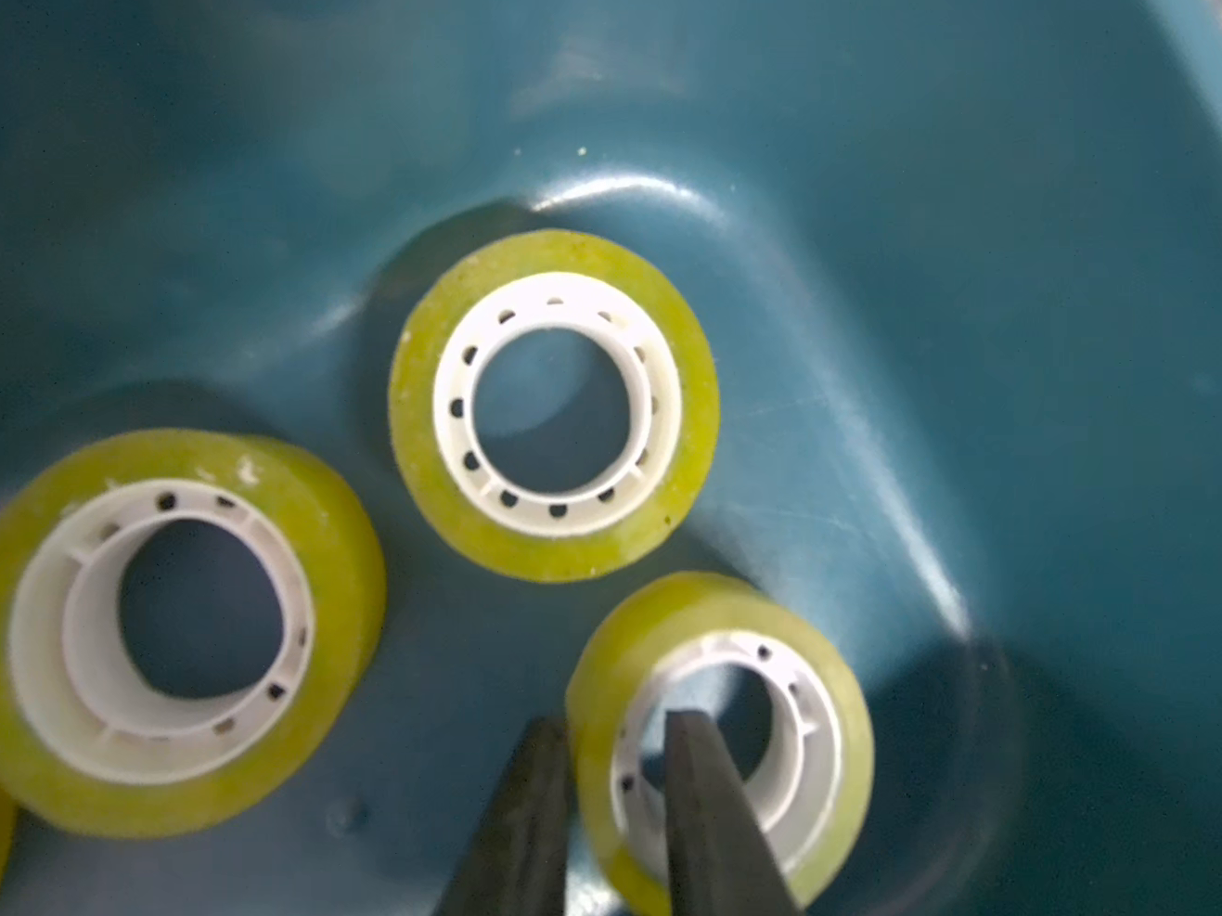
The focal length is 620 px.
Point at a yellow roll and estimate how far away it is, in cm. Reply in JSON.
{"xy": [552, 277], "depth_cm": 9.2}
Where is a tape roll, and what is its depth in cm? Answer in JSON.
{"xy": [125, 760], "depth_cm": 7.9}
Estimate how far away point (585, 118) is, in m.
0.103
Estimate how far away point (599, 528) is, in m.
0.093
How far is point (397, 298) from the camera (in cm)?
10.3
